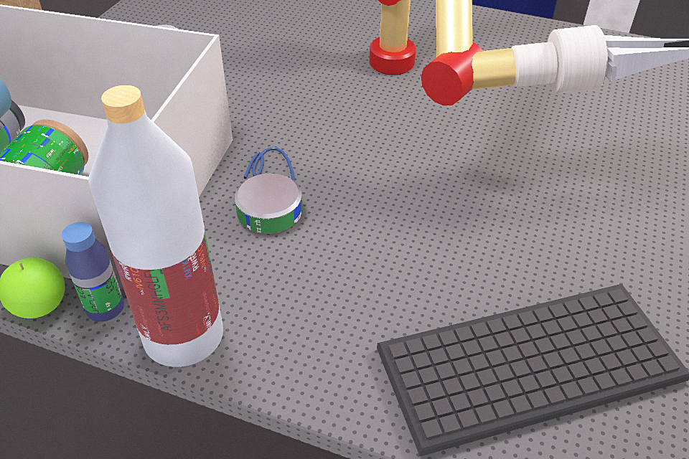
Does the can seen at (268, 203) surpass 8 inches in width?
Nope.
Identify whichever of the bottle seen at (92, 272) and the can seen at (268, 203) lies farther from the camera. Tell me briefly.
The can.
